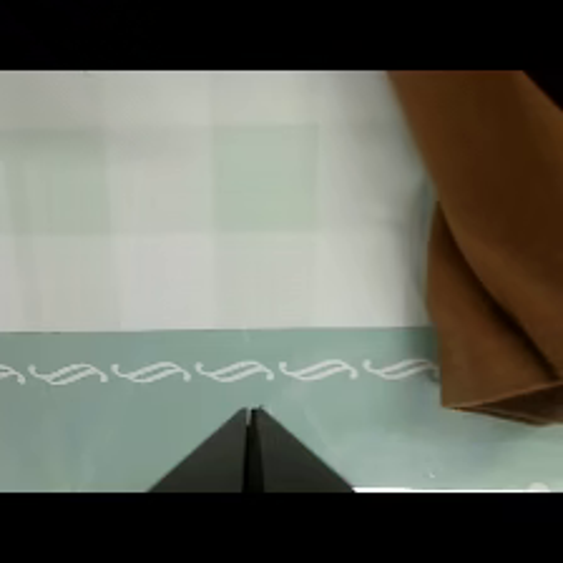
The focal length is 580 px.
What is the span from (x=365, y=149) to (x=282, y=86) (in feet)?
0.137

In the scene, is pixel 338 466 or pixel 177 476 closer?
pixel 177 476

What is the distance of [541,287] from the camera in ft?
0.768

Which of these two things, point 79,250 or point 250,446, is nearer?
point 250,446

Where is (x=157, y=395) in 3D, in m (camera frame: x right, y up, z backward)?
(-0.041, -0.039, -0.267)

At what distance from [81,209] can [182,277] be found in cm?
5.1

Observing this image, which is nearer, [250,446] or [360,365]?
[250,446]

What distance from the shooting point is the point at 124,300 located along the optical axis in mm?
255

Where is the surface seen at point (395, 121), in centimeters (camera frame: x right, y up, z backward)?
(6.1, 7.7, -23.2)

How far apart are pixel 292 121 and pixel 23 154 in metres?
0.111

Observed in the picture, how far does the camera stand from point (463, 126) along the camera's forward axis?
0.732ft

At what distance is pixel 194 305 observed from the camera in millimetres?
255

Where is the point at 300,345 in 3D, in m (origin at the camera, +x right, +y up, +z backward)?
(0.025, -0.015, -0.259)

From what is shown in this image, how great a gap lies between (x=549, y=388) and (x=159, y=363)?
16.9cm

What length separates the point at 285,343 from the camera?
259 millimetres

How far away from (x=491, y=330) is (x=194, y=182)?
0.459 ft

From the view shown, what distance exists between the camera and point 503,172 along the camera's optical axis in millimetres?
227

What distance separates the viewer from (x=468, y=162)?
22.7 cm

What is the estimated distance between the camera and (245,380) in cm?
26.4

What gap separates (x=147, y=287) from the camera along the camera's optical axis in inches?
9.95

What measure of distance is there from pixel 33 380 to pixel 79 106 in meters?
0.123
